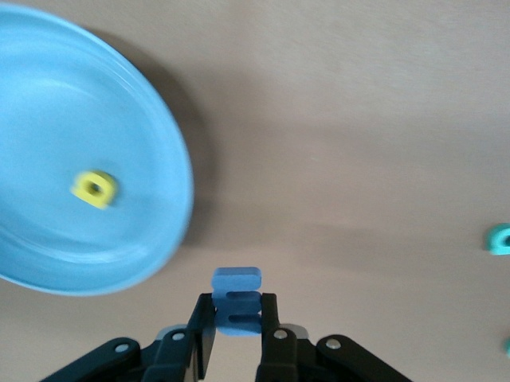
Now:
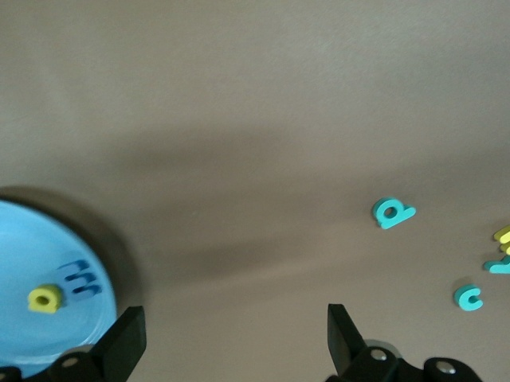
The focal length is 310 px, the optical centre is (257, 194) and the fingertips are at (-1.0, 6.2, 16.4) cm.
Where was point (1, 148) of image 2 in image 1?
out of view
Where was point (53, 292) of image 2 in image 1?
[110, 185]
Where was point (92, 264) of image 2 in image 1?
[172, 175]
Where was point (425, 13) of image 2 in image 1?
out of view
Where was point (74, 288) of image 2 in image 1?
[133, 190]
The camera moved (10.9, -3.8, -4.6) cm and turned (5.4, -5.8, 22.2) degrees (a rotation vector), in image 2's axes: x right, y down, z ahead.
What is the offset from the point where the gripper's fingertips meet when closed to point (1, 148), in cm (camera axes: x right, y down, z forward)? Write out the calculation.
In image 1: out of view, so can't triangulate
Depth by eye ≈ 24.9 cm
Right of the camera ≈ -20.8 cm
Down from the camera ≈ -3.7 cm
From the fingertips = (right, down, depth) - fingertips = (-20.8, -3.7, 24.9) - (-1.0, 6.2, 16.4) = (-19.8, -9.9, 8.5) cm
Would the fingertips close on that exact spot? no
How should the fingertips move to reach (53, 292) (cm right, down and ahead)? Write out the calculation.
In image 1: (110, 185)
Lens distortion: small
Corrected for the turn = (110, 185) rotated by (-5.4, 5.8, -22.2) degrees = (158, 262)
Disparity in x = 158 - 53 = 105 px
Pixels from centre = 158 - 257 = -99 px
Depth = (focal length · move right - pixels from centre · move ahead) / disparity = (310 · 10.9 - (-99) · (-4.6)) / 105 = (3379 - 455.4) / 105 = 2923.6 / 105 = 27.8 cm
Right of the camera ≈ -18.5 cm
Down from the camera ≈ 8.9 cm
From the fingertips = (right, down, depth) - fingertips = (-18.5, 8.9, 27.8) - (-1.0, 6.2, 16.4) = (-17.5, 2.7, 11.4) cm
Would the fingertips close on that exact spot? no
